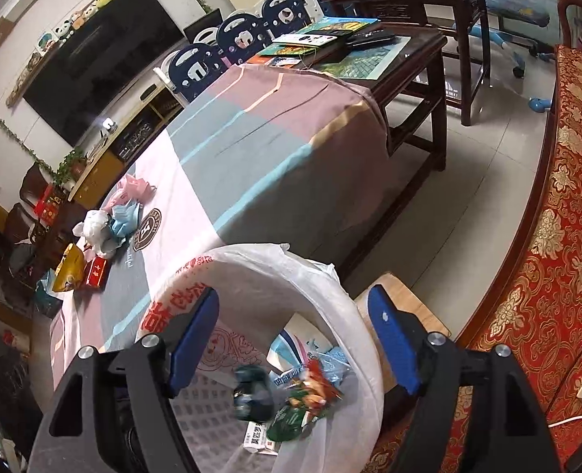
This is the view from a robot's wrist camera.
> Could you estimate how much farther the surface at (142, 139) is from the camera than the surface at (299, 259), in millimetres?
1720 mm.
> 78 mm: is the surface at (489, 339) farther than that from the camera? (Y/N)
Y.
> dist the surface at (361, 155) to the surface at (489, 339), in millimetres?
285 mm.
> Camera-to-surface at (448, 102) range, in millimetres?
701 mm.
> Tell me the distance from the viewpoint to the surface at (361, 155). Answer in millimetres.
326 mm.
